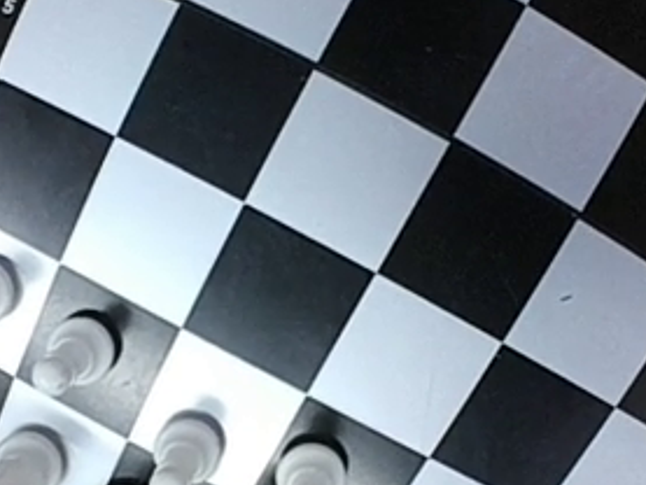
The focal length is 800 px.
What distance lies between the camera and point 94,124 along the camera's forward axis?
168 millimetres

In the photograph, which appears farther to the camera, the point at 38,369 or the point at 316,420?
the point at 316,420

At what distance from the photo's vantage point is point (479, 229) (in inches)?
6.53

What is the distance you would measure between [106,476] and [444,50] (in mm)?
125

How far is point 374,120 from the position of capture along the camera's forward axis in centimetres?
16.3

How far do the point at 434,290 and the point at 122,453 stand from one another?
3.25 inches

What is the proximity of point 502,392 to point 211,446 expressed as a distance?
67 millimetres

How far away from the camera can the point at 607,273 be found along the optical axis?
166mm

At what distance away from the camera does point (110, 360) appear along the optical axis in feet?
0.57

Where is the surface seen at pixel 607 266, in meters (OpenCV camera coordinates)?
(0.061, 0.004, 0.165)

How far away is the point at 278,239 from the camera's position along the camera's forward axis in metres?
0.17

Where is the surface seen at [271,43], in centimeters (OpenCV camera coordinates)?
(-1.0, -4.1, 16.2)

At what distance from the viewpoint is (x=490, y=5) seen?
0.516 ft

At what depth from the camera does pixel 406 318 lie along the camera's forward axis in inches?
6.71

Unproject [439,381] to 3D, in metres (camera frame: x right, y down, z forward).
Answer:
(0.026, 0.030, 0.172)

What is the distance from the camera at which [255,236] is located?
6.68 inches

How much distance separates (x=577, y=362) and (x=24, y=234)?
5.01 inches

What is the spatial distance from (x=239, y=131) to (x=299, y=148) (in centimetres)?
1.3

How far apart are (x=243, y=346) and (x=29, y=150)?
6.5cm
